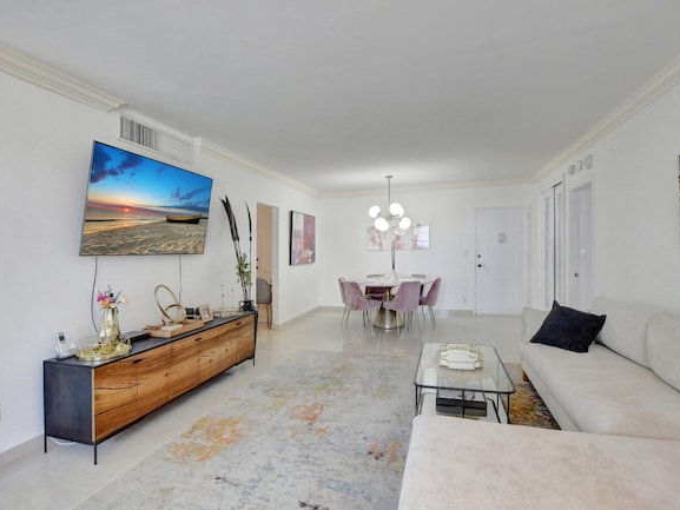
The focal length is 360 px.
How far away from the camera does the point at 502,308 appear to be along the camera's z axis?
667 centimetres

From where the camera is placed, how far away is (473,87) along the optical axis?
2.75 m

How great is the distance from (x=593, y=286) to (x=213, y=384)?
402 cm

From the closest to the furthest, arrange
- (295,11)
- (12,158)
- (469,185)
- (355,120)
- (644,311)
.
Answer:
(295,11) → (12,158) → (644,311) → (355,120) → (469,185)

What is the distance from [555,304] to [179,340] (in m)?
3.29

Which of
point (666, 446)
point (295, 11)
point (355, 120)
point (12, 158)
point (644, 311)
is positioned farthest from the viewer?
point (355, 120)

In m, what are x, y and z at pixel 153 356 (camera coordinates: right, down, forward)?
(-1.35, 0.73, 2.58)

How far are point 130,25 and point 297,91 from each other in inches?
45.7

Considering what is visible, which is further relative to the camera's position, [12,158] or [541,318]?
[541,318]

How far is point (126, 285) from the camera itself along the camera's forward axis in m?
2.99

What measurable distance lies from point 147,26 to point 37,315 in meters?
1.92

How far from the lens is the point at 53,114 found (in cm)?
242

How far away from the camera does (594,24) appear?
2000 mm

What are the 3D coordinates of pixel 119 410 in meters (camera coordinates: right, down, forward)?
(-1.42, 1.00, 2.29)

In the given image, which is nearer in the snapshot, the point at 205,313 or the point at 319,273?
the point at 205,313

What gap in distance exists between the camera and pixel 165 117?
128 inches

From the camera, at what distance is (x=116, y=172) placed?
268 cm

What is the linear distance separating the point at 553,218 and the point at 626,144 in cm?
245

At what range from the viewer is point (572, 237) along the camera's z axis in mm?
4654

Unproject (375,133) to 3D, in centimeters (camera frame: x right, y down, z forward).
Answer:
(36, -126, 375)

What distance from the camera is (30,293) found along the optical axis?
2.27 meters

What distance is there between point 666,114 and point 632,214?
83 centimetres

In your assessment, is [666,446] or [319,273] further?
[319,273]
